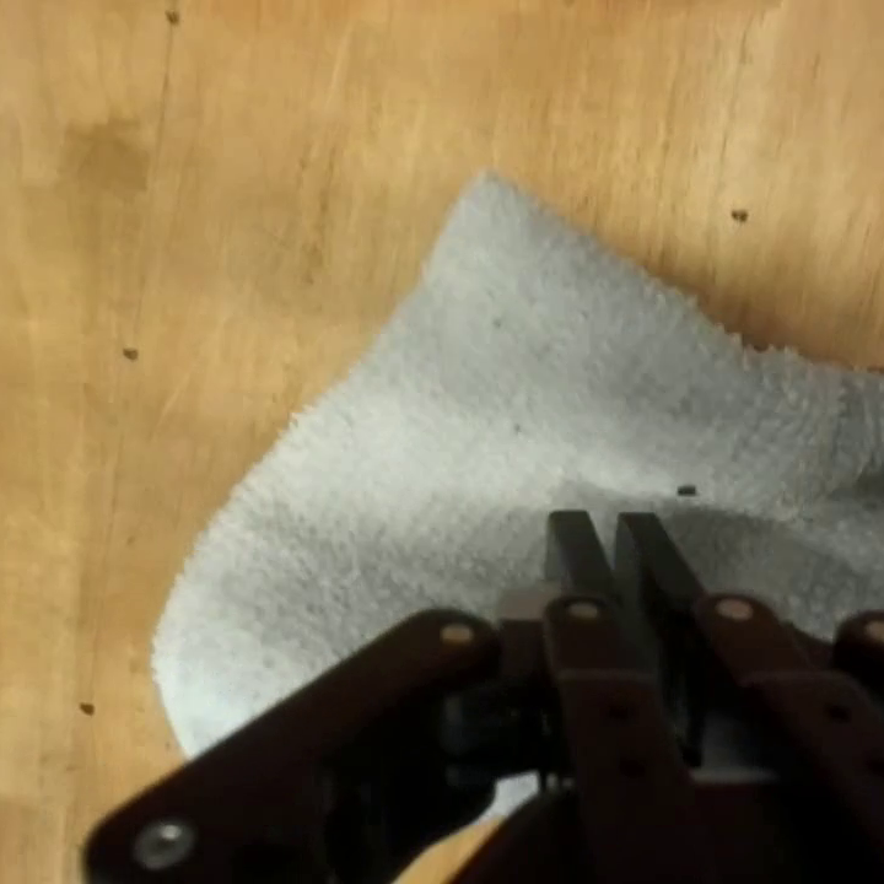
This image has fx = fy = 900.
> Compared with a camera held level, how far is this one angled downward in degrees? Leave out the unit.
80
